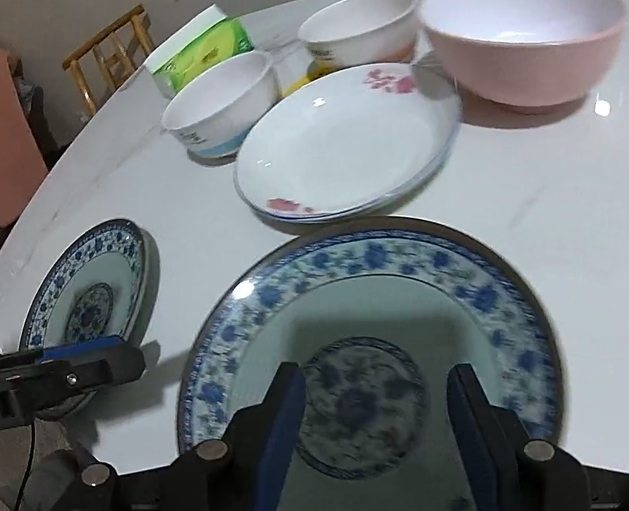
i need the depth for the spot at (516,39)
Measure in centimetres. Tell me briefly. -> Depth: 27.5 centimetres.
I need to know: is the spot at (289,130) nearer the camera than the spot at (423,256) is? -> no
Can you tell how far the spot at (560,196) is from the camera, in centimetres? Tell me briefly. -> Roughly 20.9 centimetres from the viewpoint.
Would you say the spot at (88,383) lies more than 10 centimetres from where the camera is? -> yes
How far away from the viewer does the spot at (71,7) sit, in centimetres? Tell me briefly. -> Maybe 135.3 centimetres.
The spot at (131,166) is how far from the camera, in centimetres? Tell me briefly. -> 46.8 centimetres or so.
